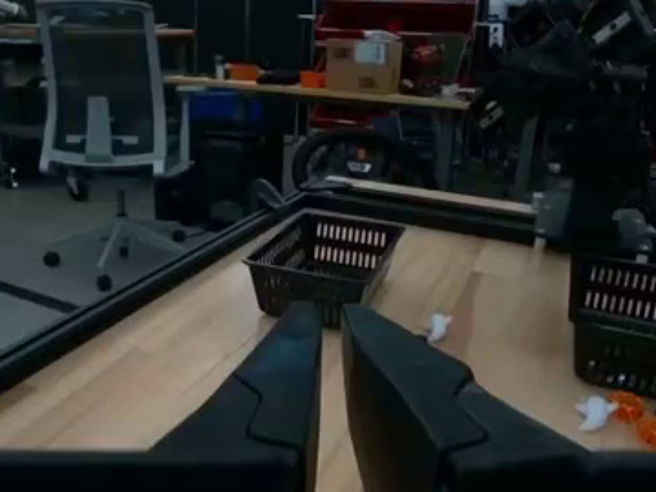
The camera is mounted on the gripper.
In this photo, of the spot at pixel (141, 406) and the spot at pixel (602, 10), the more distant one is the spot at pixel (602, 10).
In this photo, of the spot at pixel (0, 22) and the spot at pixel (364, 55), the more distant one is the spot at pixel (0, 22).
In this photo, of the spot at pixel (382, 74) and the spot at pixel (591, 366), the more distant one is the spot at pixel (382, 74).
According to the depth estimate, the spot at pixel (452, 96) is 2.31 meters from the camera.
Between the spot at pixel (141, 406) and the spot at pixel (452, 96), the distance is 2.12 meters.
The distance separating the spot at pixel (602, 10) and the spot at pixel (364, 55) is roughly 1.66 meters.
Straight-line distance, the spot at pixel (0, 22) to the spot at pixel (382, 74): 1.77 meters.
